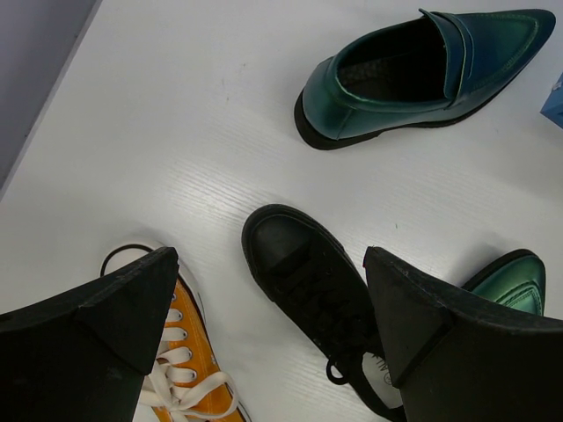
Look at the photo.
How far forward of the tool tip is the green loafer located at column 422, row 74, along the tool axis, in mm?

238

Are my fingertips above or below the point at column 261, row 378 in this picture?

Above

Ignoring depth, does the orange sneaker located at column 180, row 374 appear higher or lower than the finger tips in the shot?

Lower

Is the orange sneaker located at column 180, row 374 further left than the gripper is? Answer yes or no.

Yes

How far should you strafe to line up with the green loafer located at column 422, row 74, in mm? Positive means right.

143

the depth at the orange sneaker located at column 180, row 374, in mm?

276

